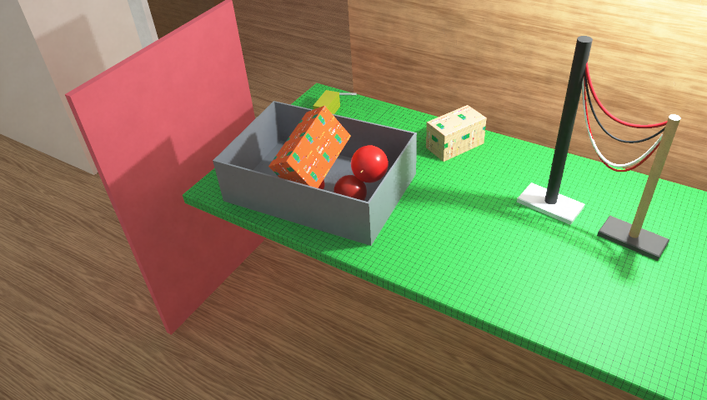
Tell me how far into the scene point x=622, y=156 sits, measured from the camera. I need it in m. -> Looks like 1.65 m.
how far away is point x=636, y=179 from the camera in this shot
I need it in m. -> Estimated at 1.40 m.
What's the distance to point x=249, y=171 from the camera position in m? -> The camera is 1.31 m from point x=249, y=171.
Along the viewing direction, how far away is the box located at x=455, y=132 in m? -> The camera is 1.45 m from the box located at x=455, y=132.
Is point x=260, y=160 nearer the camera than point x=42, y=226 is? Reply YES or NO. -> YES
